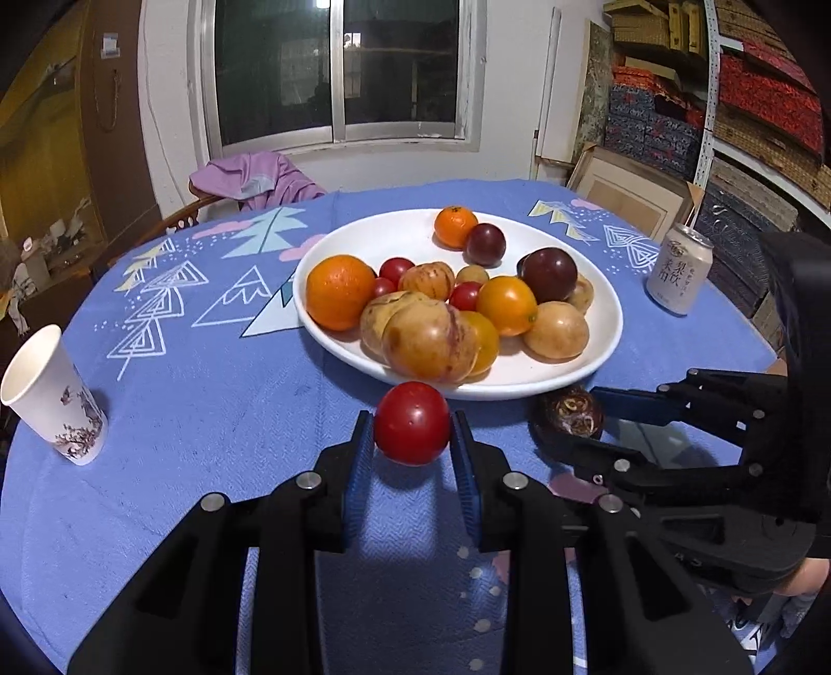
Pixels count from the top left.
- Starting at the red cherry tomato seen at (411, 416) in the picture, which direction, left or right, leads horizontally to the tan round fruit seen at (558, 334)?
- Right.
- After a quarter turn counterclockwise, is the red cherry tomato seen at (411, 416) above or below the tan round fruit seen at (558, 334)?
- Below.
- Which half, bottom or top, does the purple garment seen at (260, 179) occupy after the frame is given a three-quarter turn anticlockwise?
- Top.
